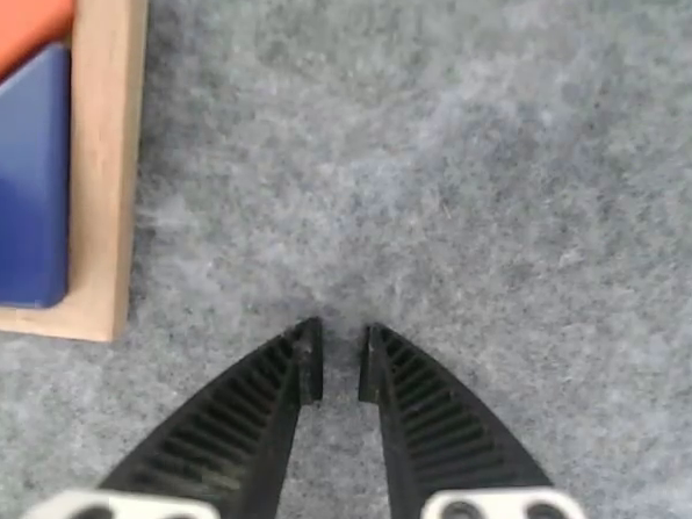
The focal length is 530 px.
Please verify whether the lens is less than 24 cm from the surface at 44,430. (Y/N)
Y.
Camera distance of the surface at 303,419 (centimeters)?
About 12.5 cm.
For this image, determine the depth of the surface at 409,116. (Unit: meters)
About 0.106 m.
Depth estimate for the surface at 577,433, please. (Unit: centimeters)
About 13.2 cm.
